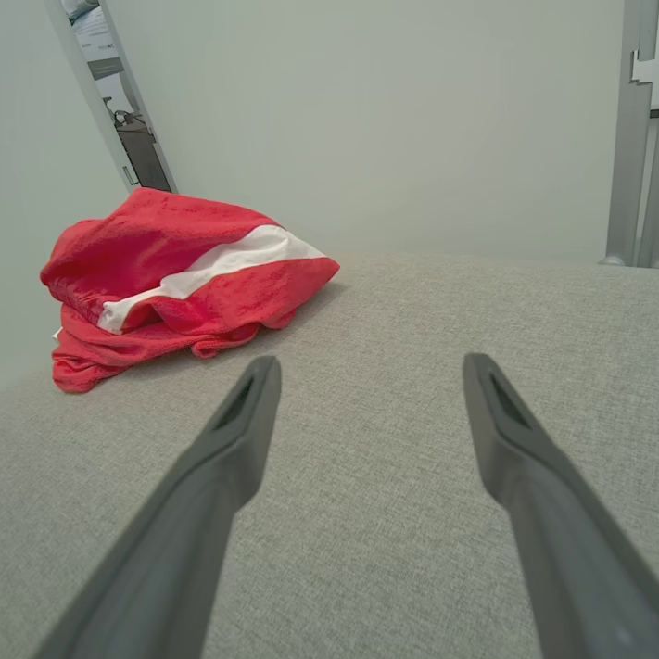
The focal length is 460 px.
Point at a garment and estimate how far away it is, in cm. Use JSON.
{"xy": [180, 268], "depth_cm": 37.1}
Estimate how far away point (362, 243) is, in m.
0.890
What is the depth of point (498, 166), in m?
0.674
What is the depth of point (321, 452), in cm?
26.0
